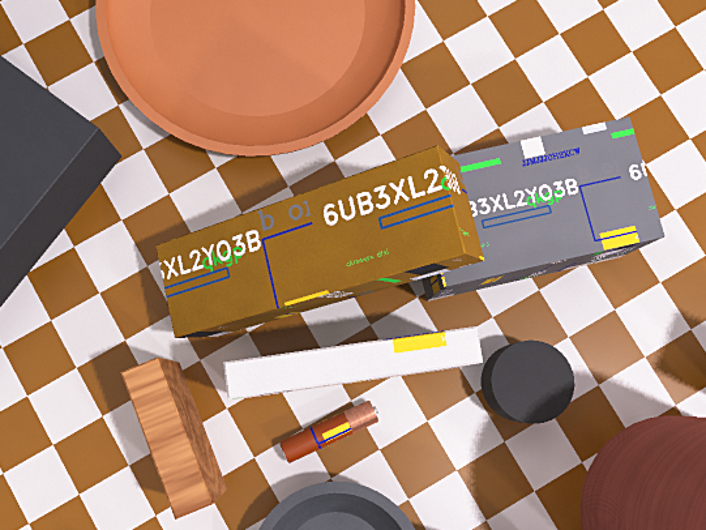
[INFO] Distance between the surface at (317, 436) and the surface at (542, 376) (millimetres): 100 millimeters
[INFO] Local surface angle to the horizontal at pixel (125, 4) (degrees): 23°
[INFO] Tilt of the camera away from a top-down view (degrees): 11°
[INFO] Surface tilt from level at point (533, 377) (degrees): 0°
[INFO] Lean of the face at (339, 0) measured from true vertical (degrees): 90°
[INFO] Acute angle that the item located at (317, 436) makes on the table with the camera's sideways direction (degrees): 25°
